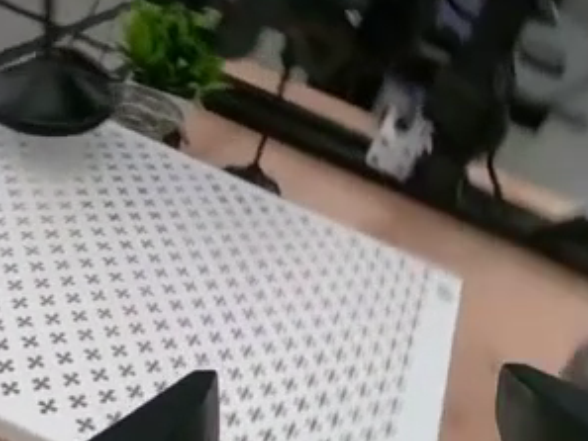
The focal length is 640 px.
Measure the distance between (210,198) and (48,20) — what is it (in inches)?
104.06

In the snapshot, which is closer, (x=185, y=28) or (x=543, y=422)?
(x=543, y=422)

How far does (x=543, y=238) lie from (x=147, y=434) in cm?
71.2

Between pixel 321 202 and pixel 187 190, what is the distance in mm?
313

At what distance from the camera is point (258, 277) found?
0.335 meters

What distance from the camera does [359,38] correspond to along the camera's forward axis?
0.413 meters

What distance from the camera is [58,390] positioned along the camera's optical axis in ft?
0.800

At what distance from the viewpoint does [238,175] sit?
0.650 meters

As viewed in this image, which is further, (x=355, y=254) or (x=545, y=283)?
(x=545, y=283)

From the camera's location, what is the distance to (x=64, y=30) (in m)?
2.735

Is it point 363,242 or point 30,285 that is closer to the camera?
point 30,285

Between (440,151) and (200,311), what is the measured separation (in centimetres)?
49.2

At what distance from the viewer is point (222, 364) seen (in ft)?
0.918

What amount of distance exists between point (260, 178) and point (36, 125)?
1.061 ft

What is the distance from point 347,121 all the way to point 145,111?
36.1 cm

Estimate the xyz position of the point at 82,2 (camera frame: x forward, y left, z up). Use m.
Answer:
(2.986, 0.959, 0.980)

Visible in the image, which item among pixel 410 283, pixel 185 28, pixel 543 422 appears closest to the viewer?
pixel 543 422

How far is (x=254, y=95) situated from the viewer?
0.796m

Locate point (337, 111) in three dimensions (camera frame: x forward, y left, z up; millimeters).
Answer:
(857, -57, 141)

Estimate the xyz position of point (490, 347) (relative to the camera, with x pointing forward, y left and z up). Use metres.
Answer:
(0.570, -0.177, -0.114)

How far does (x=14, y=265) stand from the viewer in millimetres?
290

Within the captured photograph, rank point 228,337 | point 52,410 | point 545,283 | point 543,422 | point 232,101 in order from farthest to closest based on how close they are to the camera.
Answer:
point 232,101 → point 545,283 → point 228,337 → point 52,410 → point 543,422

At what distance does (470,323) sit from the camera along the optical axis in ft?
1.930
